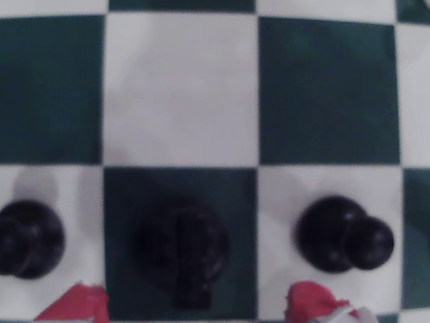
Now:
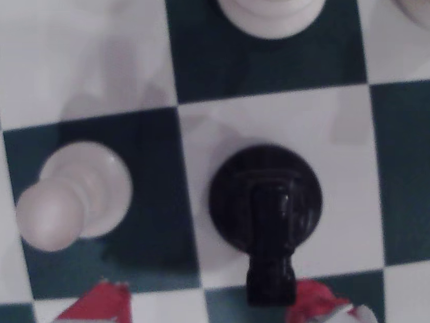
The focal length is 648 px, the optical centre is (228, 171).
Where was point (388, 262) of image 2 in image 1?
[110, 9]
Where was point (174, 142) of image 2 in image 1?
out of view
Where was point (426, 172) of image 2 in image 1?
out of view
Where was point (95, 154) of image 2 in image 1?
out of view
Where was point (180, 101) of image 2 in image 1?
out of view
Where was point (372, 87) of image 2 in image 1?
out of view
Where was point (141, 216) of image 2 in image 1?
out of view
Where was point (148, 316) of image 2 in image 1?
out of view
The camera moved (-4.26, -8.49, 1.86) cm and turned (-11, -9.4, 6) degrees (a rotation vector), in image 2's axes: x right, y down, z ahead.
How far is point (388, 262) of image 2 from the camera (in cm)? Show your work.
Same point in image 1: (110, 9)
Lens distortion: too large to triangulate
Depth ≈ 12.6 cm
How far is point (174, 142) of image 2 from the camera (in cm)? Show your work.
Same point in image 1: out of view, so can't triangulate
Depth ≈ 12.4 cm
